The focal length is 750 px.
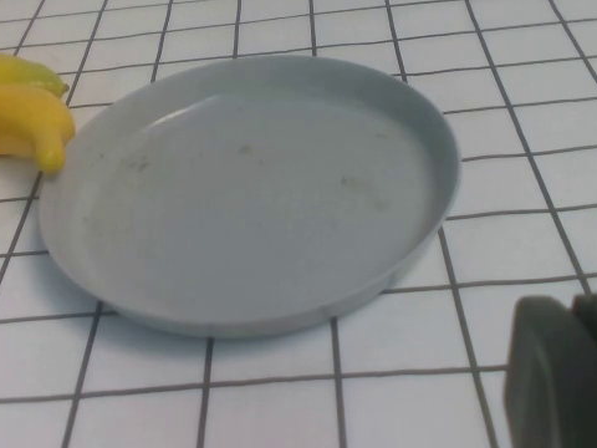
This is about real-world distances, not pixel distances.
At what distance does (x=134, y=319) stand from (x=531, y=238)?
6.55 inches

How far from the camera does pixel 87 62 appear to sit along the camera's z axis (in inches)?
18.76

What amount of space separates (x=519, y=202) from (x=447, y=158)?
37 millimetres

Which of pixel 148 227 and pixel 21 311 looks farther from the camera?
pixel 148 227

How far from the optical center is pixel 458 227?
329mm

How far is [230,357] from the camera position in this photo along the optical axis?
29.0 centimetres

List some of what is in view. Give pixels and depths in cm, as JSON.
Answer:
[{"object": "bare grey plate", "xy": [248, 187], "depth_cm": 36.1}]

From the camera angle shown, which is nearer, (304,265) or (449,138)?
(304,265)

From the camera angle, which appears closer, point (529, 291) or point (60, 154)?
point (529, 291)

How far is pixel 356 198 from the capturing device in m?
0.345

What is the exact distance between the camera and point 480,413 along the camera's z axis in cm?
26.0

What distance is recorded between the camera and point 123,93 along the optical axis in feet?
1.453

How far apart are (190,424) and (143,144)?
17.5cm

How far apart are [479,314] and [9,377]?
18.4cm

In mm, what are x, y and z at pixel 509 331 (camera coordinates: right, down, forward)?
(78, 40, 282)

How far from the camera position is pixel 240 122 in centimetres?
40.2

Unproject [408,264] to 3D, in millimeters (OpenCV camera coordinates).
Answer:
(43, 16, 297)

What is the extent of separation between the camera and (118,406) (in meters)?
0.279
